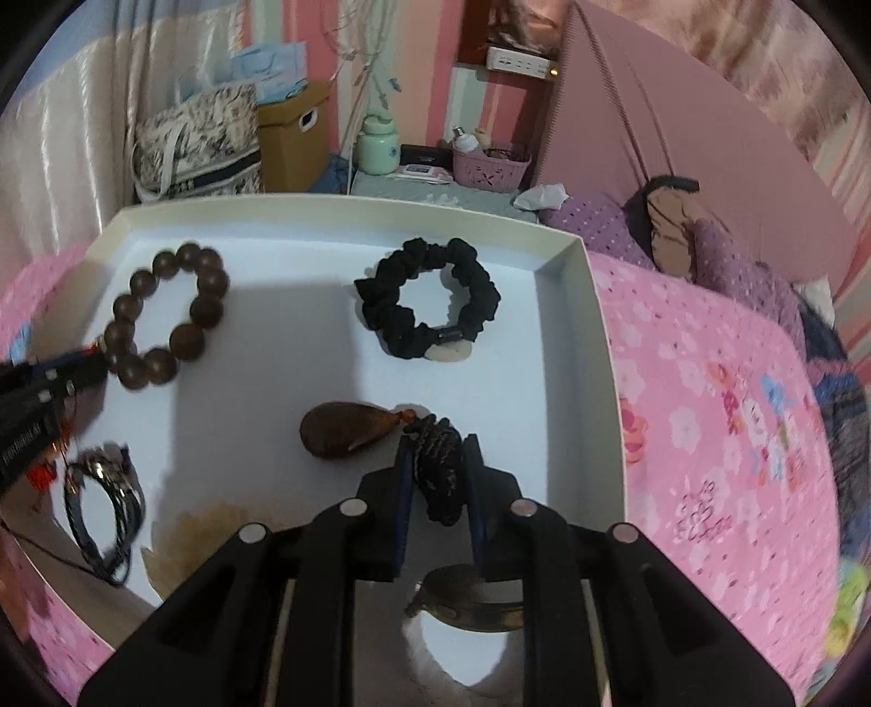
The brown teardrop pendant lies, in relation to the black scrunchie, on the left side of it in the image.
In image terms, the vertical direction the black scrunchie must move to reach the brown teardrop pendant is down.
